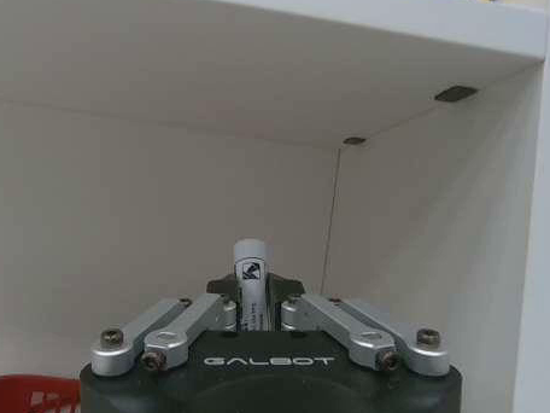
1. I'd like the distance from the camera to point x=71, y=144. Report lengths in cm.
36.9cm
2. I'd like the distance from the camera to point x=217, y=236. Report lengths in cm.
38.9cm
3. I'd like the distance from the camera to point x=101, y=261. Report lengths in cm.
37.2cm
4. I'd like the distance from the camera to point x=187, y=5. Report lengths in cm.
15.9cm
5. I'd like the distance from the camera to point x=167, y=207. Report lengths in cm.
38.2cm
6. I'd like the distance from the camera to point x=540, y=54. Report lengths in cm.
17.3cm
